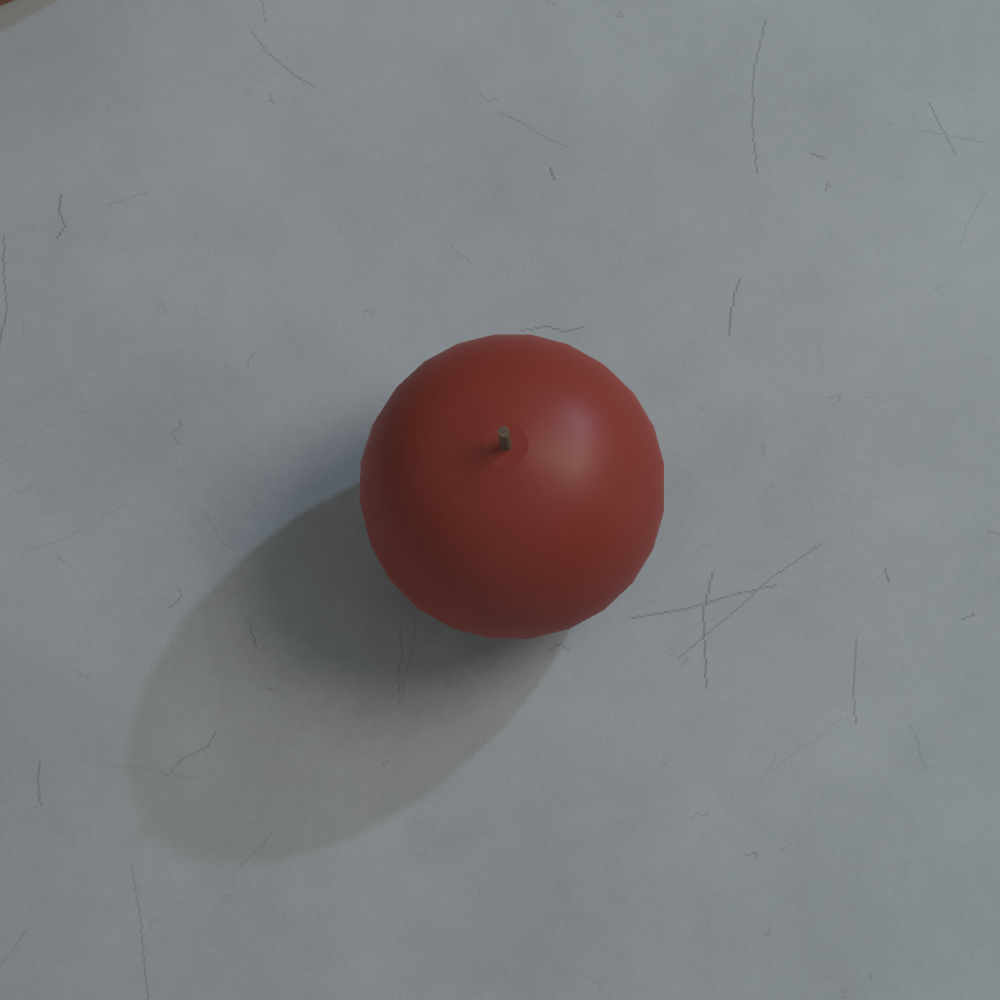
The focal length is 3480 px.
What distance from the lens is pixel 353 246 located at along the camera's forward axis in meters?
0.85

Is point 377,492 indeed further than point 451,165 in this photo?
No

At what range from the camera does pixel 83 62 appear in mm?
872

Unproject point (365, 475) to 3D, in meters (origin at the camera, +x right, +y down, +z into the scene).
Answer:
(-0.031, -0.006, 0.792)

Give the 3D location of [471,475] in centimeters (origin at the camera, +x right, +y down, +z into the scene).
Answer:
(-0.6, -0.5, 77.0)

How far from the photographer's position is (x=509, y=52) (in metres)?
0.87

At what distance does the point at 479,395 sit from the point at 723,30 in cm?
14.3

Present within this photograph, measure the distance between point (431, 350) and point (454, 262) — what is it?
2.3cm

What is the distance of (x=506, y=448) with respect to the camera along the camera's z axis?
76.9 cm

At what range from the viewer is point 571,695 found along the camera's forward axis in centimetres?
82.1

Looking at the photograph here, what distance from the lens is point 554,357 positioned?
2.577 feet

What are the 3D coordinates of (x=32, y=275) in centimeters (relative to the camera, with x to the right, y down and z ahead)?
(-11.5, -5.5, 85.7)

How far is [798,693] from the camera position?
81.8 cm

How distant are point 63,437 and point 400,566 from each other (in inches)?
4.20

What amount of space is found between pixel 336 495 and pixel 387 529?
5.6 cm

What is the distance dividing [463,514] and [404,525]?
0.02 metres

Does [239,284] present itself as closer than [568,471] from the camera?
No

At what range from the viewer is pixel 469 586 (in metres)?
0.78

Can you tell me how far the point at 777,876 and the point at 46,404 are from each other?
0.21m

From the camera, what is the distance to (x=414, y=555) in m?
0.78
